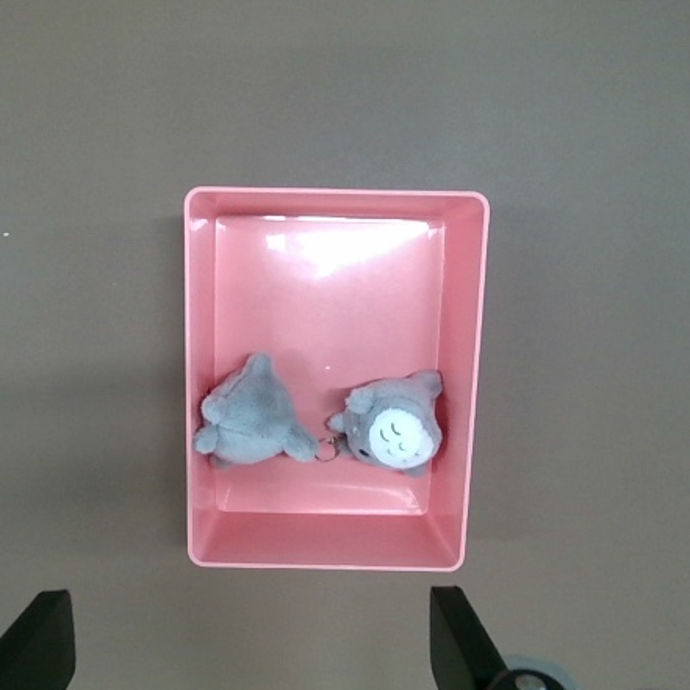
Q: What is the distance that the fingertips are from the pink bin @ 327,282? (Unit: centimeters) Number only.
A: 44.8
